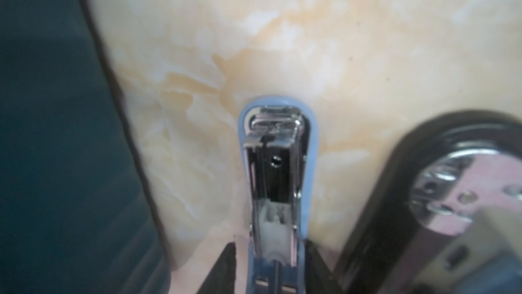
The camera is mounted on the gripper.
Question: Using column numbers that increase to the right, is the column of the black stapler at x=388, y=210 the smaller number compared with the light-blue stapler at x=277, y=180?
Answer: No.

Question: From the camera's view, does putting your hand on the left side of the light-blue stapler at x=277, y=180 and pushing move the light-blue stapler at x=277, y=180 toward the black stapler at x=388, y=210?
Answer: Yes.

